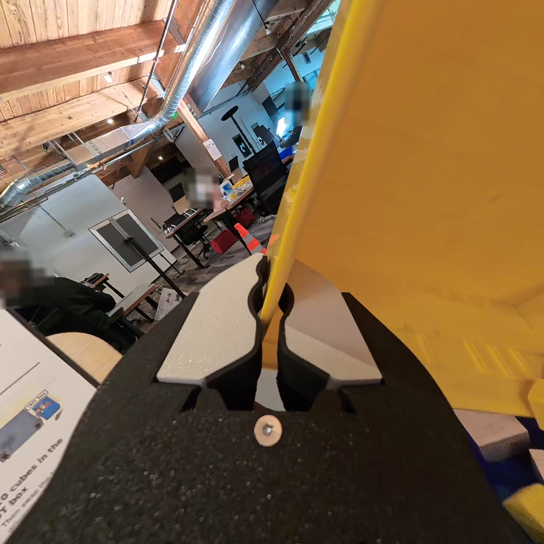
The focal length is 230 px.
Operator: Measure how far the spot at column 385, row 127 and the tilted yellow box at column 427, row 176 are from each other.
(A) 0.08 m (B) 0.04 m
Robot: B
Operator: Judging by depth only, is the spot at column 385, row 127 nearer to the viewer than the spot at column 88, row 129?
(A) Yes (B) No
Robot: A
Operator: Distance between the spot at column 88, row 129 and the spot at column 102, row 107 please
(A) 0.46 m (B) 0.81 m
Robot: B
Operator: From the camera's viewpoint, is the tilted yellow box at column 427, row 176 closer in than the spot at column 221, row 65?
(A) No (B) Yes
Robot: B
Operator: Please tell me whether the spot at column 88, row 295 or the spot at column 170, row 83 is farther from the camera.
(A) the spot at column 170, row 83 (B) the spot at column 88, row 295
Robot: A
Operator: The spot at column 170, row 83 from the spot at column 221, row 65, distance?
(A) 1.00 m (B) 1.46 m
Robot: A
